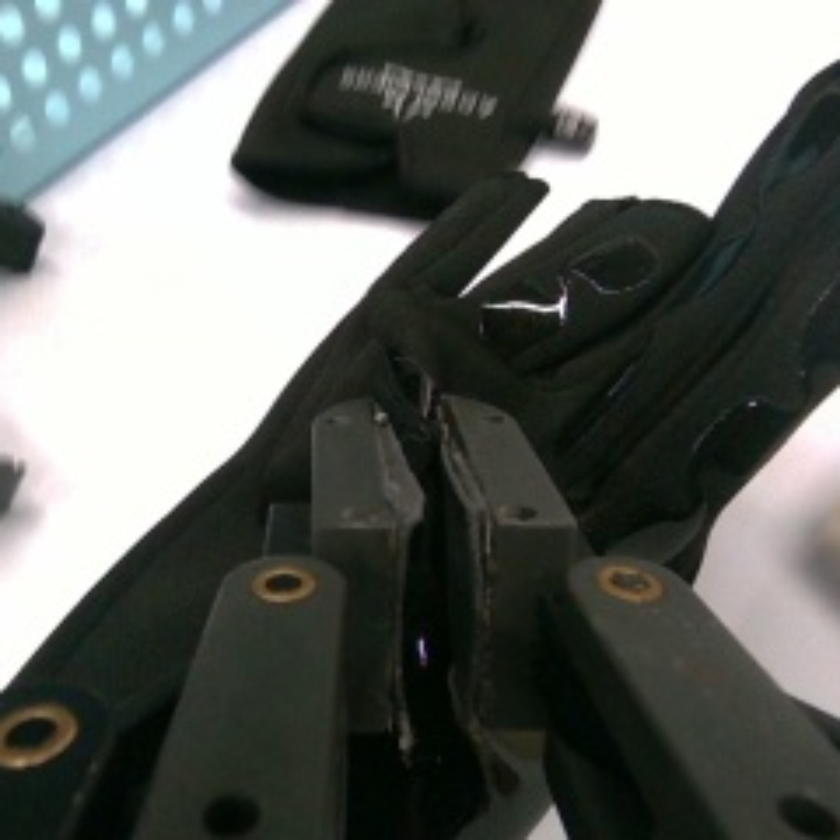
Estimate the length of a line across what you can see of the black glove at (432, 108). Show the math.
True size ≈ 9.4 cm
Endpoints: (260, 108), (554, 108)
Apparent size = 554 - 260 = 294 px
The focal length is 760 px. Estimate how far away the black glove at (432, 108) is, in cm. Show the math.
Depth = focal length · true size / apparent size = 760 · 9.4 / 294 = 24.3 cm
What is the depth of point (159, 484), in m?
0.20
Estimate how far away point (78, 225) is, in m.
0.26
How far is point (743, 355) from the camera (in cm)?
11.0
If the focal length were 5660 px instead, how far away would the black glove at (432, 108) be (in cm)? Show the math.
Depth = focal length · true size / apparent size = 5660 · 9.4 / 294 = 181.0 cm
